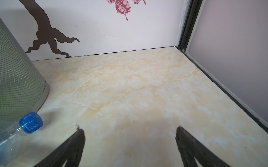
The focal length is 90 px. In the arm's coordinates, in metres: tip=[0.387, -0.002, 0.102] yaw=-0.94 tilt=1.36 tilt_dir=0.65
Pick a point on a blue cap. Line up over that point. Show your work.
Blue cap: pixel (31, 122)
Where the gripper would land: (132, 159)
Error right in the image ≈ -0.179 m
Error up in the image ≈ 0.045 m
Image right, in the arm's axes = (cos(yaw), sin(yaw)) = (cos(-0.94), sin(-0.94)) = (0.590, -0.808)
Image up, in the arm's axes = (-sin(yaw), cos(yaw)) = (0.808, 0.590)
Move = error right × image right + error up × image up = -0.179 × (0.590, -0.808) + 0.045 × (0.808, 0.590) = (-0.069, 0.171) m
New position = tip + move = (0.387, -0.002) + (-0.069, 0.171) = (0.318, 0.169) m
Length of the move = √((-0.069)² + 0.171²) = 0.184 m
Lined up already (within 0.02 m)? 0.184 ≥ 0.02, so no
